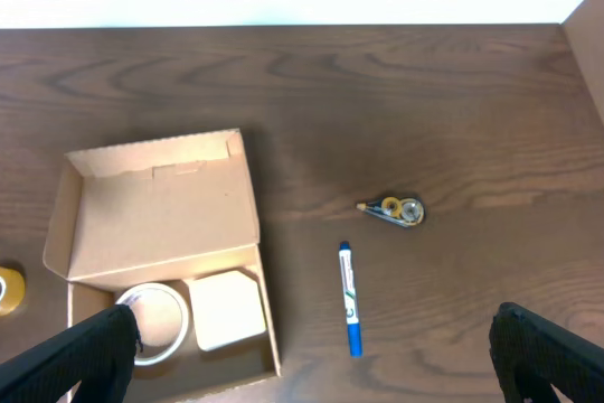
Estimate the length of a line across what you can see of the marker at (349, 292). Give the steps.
Real size ≈ 14.5 cm
Endpoints: (343, 242), (357, 356)
Size in the image = sqrt((357 - 343)^2 + (356 - 242)^2) = 115 px
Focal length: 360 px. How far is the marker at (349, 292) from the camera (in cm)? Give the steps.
Distance = focal length * real size / size in the image = 360 * 14.5 / 115 = 45.4 cm
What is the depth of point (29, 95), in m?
0.531
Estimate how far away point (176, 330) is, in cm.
44.0
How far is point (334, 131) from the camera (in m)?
0.557
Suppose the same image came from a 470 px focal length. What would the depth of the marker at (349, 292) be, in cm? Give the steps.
Distance = focal length * real size / size in the image = 470 * 14.5 / 115 = 59.3 cm
